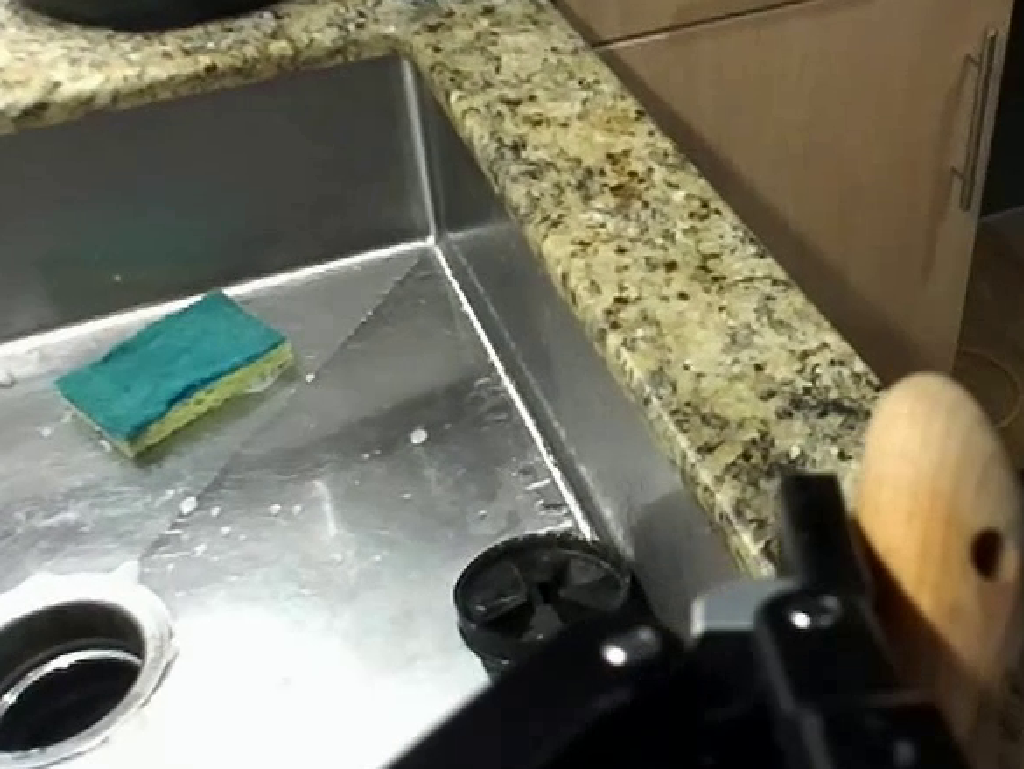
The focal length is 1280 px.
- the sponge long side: 11.1 cm
